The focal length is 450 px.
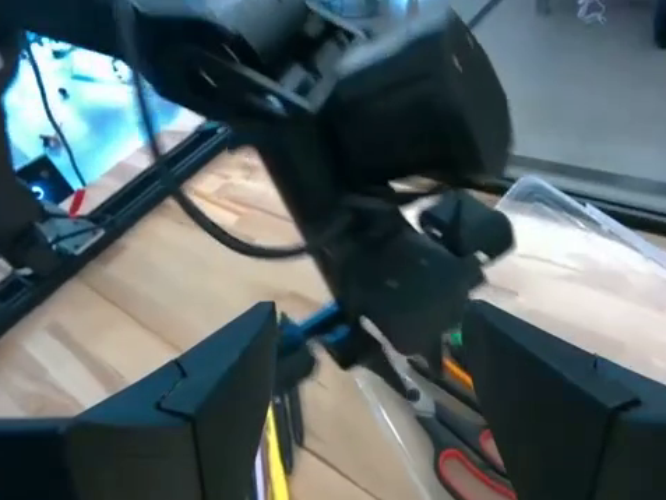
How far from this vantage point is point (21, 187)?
51.3cm

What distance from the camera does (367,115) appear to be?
196 millimetres

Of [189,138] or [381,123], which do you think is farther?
[189,138]

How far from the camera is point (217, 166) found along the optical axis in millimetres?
736

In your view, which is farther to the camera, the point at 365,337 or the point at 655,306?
the point at 655,306

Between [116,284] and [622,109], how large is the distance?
2181 millimetres

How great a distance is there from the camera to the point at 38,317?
0.58 meters

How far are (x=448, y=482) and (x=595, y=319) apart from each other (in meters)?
0.20

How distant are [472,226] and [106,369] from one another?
0.42 m

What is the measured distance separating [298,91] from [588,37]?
285.7 centimetres

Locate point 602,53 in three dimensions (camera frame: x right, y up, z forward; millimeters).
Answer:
(1386, 1009, 2302)

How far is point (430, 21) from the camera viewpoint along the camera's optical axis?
0.17 meters

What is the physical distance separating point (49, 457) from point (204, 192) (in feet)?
2.26

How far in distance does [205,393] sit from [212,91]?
0.18 m

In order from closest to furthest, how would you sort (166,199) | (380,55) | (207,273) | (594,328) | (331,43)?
1. (380,55)
2. (331,43)
3. (594,328)
4. (207,273)
5. (166,199)

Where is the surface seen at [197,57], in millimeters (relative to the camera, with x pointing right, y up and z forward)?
(-61, 86, 203)

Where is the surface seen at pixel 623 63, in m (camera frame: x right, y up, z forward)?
(1.430, 0.917, 2.201)

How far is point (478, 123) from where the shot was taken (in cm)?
18.2

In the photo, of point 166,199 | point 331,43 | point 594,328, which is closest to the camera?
point 331,43

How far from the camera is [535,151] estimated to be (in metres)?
1.92

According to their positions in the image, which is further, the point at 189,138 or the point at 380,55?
the point at 189,138

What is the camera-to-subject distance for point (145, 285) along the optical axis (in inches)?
22.62

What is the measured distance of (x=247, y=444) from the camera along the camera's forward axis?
0.08 meters
